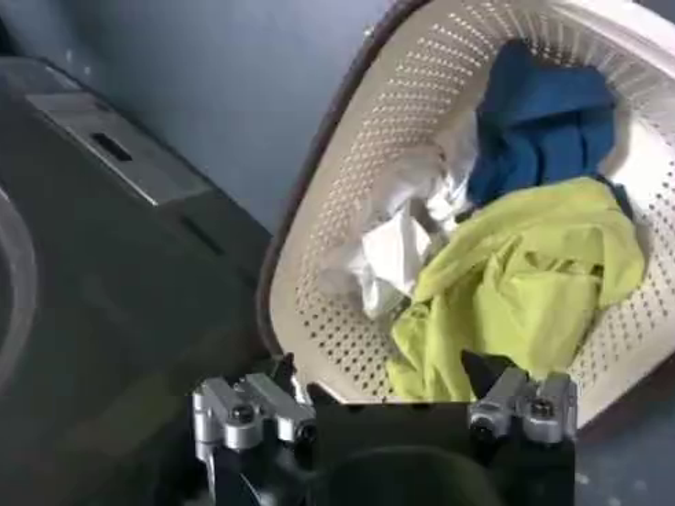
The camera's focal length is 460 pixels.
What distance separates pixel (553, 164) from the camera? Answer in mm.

419

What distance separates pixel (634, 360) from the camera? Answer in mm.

305

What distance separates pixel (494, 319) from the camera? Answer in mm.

418

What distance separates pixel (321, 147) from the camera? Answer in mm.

352

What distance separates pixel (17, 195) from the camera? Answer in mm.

504

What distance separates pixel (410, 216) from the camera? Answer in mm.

434

